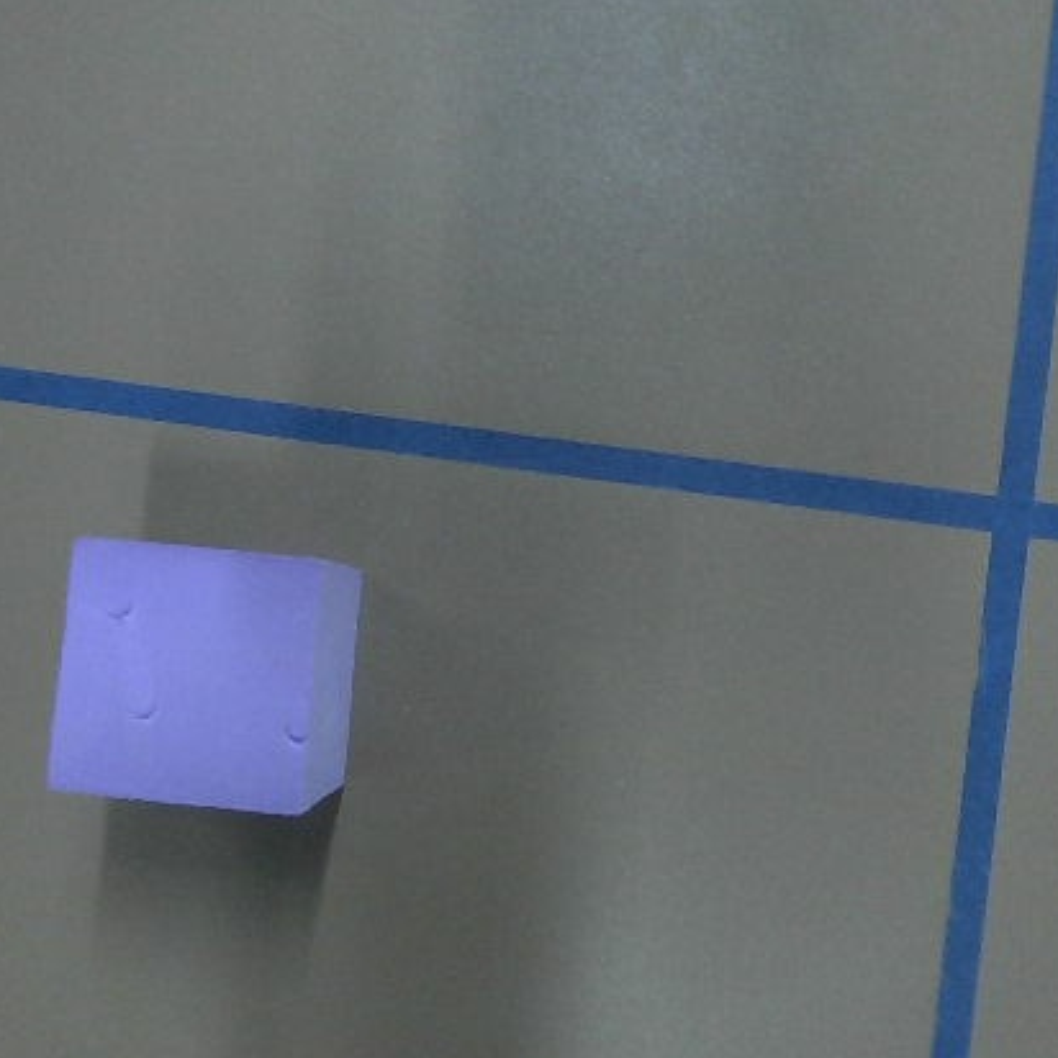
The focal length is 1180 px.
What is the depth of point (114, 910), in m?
0.343
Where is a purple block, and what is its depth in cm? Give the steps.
Location: (206, 661)
Edges: (193, 803), (218, 550)
Size in the image = √((218 − 193)² + (803 − 550)²) = 254 px
True size ≈ 6.1 cm
Depth = focal length × true size ÷ size in the image = 1180 × 6.1 ÷ 254 = 28.3 cm
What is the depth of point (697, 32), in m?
0.351
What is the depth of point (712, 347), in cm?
34.4
